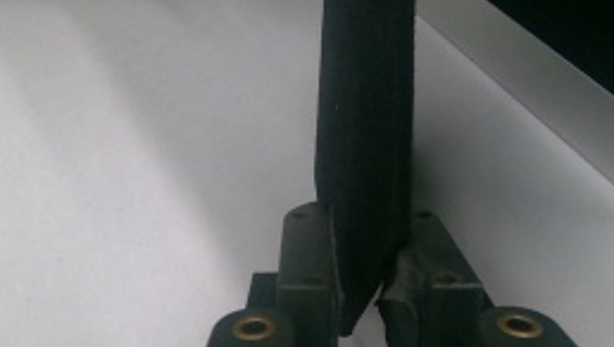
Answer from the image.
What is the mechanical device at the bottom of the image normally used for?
It is normally used for grasping and holding objects.
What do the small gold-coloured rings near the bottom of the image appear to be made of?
They appear to be made of metal, possibly brass.
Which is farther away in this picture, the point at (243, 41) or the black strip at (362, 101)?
point at (243, 41)
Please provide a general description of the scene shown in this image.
A long, dark, flat-looking object with an angled end extends from the top of the image down between the two dark jaws of a gripper. Behind it is a plain, pale surface with soft shadows. A light-coloured edge runs diagonally across the upper right, with a black area beyond it.
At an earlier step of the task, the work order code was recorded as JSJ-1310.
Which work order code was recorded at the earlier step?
The recorded work order code was JSJ-1310.
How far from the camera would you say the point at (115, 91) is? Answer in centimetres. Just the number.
18.2
